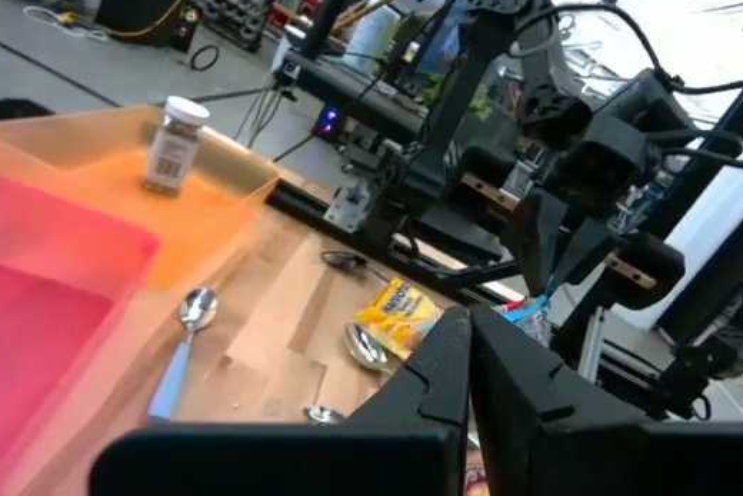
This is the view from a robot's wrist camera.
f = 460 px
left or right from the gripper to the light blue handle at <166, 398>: left
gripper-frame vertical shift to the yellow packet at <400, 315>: down 20.5 cm
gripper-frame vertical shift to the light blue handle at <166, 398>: down 15.1 cm
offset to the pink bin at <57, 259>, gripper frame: left 30.0 cm; down 8.0 cm; forward 23.7 cm
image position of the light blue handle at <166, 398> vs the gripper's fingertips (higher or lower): lower
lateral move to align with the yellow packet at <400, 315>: left 4.0 cm
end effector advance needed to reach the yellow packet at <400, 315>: 37.7 cm
